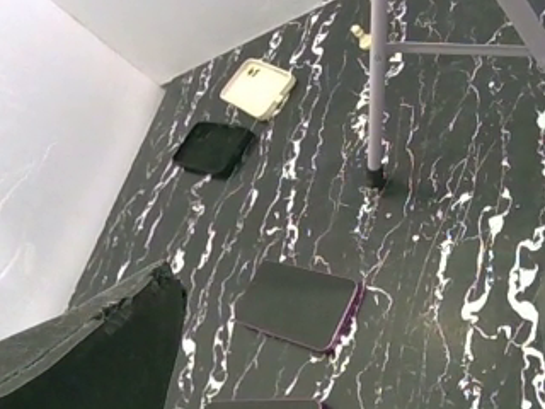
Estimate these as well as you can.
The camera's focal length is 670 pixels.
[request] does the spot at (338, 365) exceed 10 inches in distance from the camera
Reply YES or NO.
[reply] YES
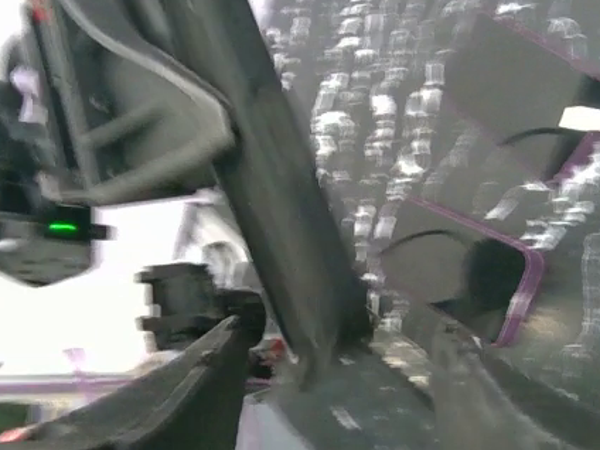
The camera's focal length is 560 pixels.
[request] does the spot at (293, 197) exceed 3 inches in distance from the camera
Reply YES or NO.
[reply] YES
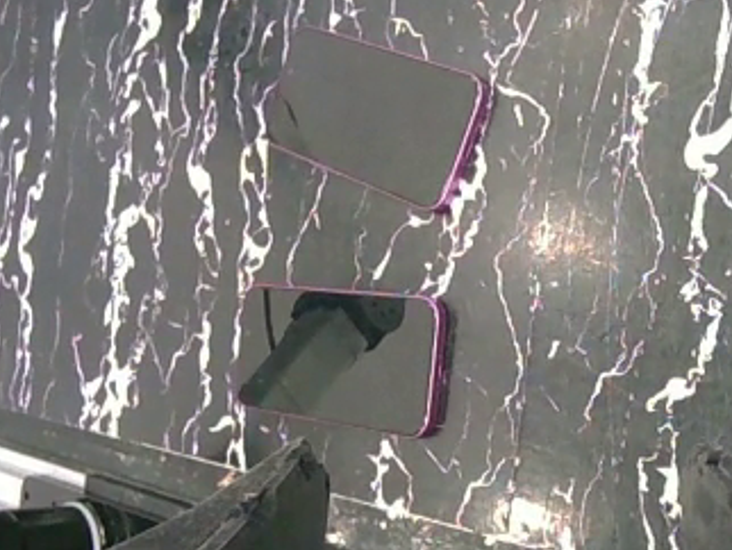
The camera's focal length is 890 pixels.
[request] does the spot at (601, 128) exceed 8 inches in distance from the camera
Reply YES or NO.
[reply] YES
